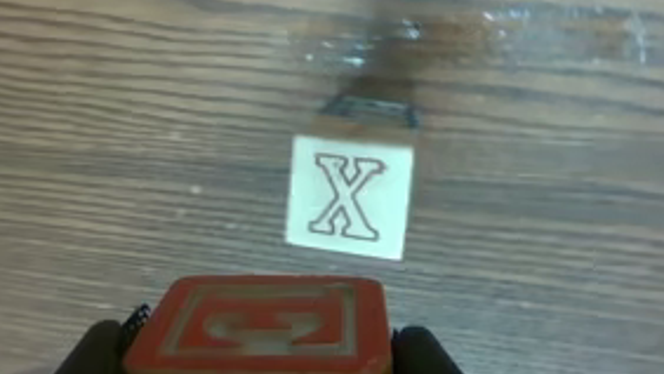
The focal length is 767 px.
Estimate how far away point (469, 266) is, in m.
0.277
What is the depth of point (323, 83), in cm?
28.1
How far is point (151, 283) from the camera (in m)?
0.301
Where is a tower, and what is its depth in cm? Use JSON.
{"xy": [349, 196], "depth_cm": 19.1}
